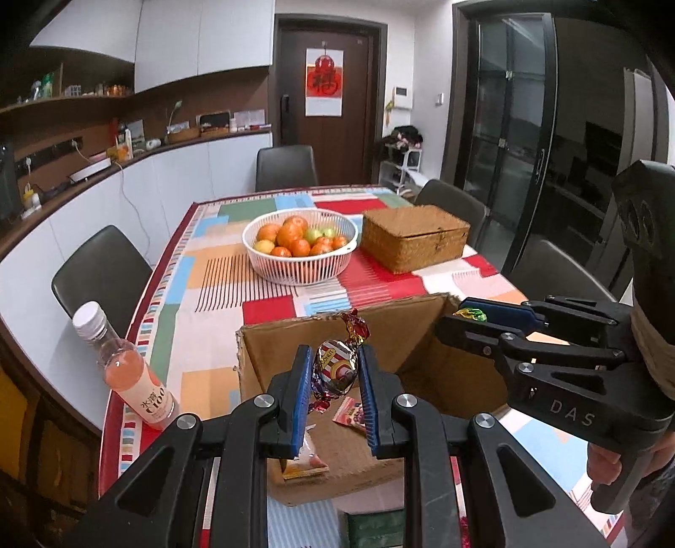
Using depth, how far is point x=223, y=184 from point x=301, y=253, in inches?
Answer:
The Euclidean distance from point x=223, y=184 to point x=301, y=253 measures 61.4 in.
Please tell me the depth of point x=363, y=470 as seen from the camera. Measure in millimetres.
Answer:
The depth of point x=363, y=470 is 132 mm.
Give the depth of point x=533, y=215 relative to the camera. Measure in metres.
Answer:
From where the picture was taken, point x=533, y=215 is about 1.157 m away.
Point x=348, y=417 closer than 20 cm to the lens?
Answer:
no
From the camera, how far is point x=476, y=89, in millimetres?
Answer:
Relative to the camera, point x=476, y=89 sits at a depth of 1226 mm.
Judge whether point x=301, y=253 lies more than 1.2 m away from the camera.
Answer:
no
